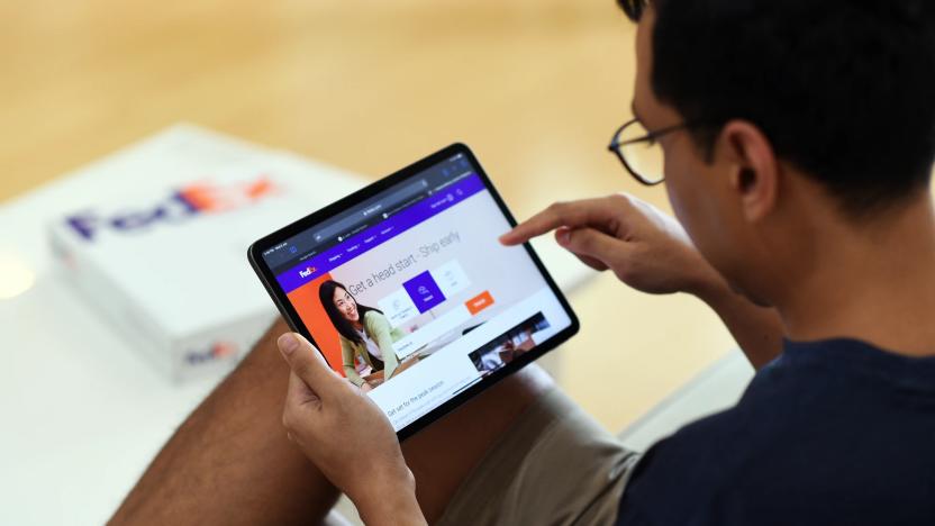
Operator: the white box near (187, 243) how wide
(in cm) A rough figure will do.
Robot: ~23 cm
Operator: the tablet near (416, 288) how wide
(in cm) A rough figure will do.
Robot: ~24 cm
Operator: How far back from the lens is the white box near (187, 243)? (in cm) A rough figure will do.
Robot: ~171 cm
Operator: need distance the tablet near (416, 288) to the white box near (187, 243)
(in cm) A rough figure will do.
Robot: ~48 cm
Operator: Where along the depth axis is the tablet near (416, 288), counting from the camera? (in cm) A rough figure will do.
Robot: ~129 cm
